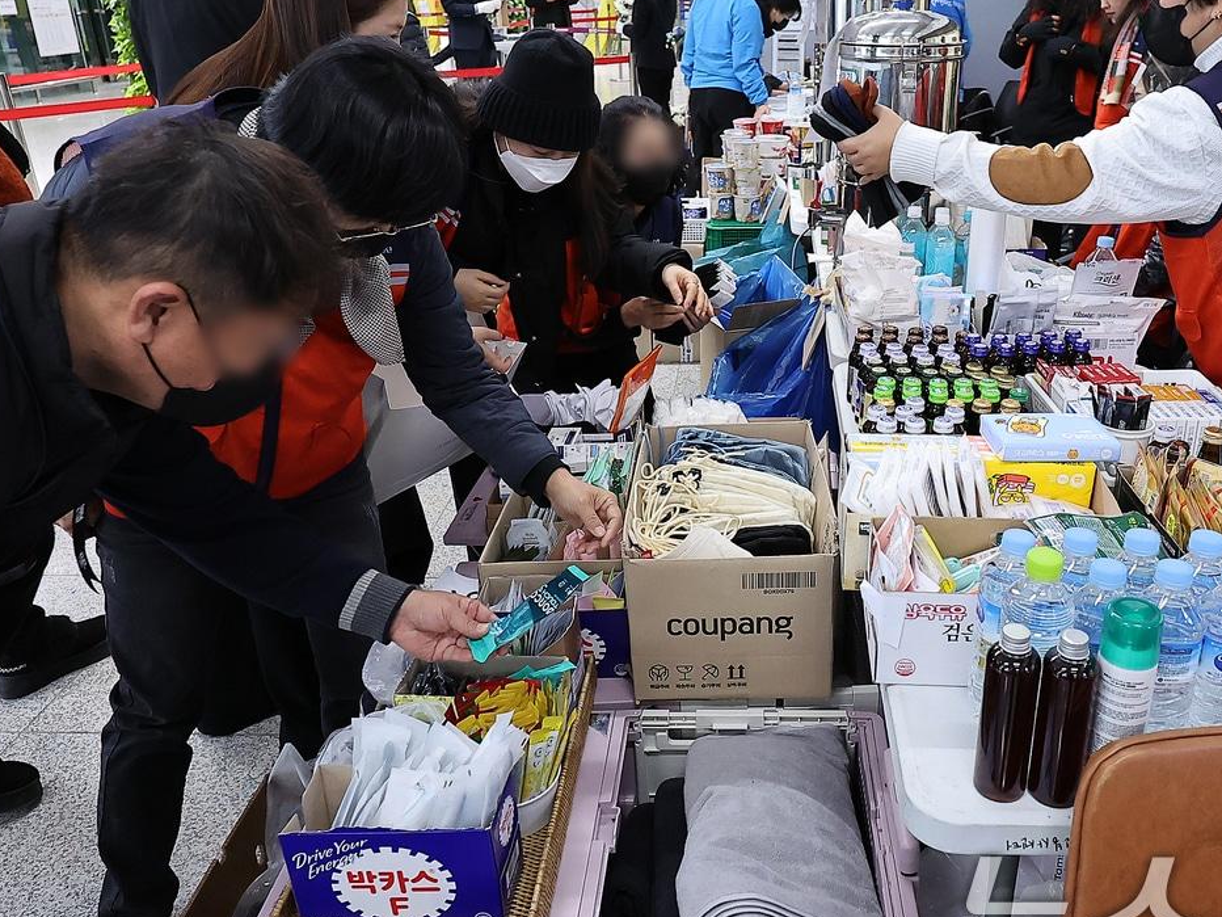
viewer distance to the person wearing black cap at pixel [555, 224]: 256.8 centimetres
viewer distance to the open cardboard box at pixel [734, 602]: 176.3 centimetres
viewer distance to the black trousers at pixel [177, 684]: 185.7 centimetres
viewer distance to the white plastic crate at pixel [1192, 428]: 188.2 centimetres
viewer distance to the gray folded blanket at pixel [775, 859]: 149.2 centimetres
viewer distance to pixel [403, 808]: 148.4 centimetres
